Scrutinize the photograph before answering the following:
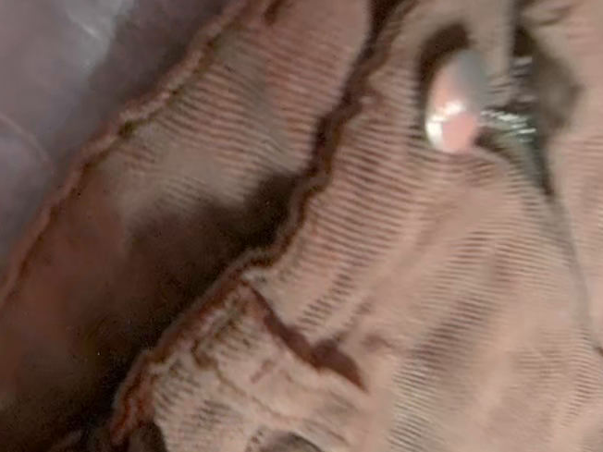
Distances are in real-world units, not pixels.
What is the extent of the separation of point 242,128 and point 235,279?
0.03m

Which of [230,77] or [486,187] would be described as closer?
[230,77]

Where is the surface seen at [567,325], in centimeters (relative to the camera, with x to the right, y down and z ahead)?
(5.5, 1.8, 16.7)

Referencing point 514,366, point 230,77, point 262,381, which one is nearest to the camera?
point 230,77

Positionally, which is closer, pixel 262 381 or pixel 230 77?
pixel 230 77

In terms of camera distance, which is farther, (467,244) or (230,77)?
(467,244)

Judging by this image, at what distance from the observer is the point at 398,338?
139mm

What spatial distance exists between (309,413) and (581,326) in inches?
2.84

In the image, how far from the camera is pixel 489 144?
0.423ft

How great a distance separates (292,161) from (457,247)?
4.0 cm

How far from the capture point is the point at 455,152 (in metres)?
0.12

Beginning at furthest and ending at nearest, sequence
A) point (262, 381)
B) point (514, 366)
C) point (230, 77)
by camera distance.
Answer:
1. point (514, 366)
2. point (262, 381)
3. point (230, 77)

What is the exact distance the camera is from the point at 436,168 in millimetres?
124

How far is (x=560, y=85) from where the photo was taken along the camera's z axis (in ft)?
0.43

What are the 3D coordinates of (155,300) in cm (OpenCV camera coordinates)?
(-2.6, 1.2, 11.0)

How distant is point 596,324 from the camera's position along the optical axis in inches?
6.87

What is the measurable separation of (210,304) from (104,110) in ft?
0.12

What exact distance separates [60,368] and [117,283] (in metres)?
0.02

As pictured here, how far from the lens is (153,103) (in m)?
0.10

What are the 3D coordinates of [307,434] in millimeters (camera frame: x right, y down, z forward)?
(-1, 37, 134)

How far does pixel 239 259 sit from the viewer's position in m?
0.12

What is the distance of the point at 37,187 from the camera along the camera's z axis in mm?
88

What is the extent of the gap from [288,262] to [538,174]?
54 mm
